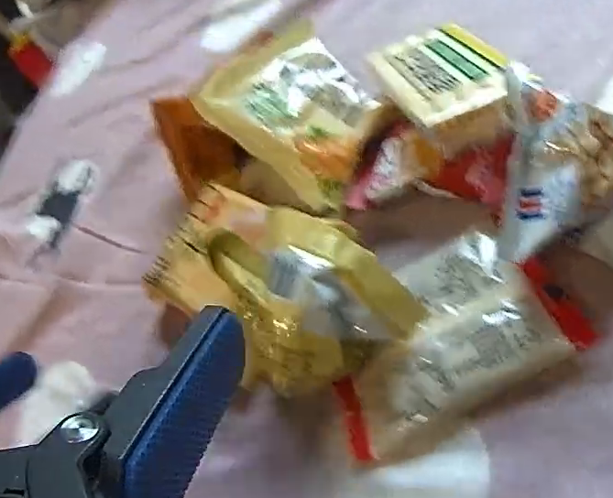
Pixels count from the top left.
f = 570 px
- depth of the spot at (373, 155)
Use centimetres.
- 26.4cm
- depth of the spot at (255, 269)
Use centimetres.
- 20.7cm
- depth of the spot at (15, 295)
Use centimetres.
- 37.0cm
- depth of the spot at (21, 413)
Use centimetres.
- 31.0cm
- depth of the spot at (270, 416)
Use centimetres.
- 23.4cm
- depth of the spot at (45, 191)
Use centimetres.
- 42.3cm
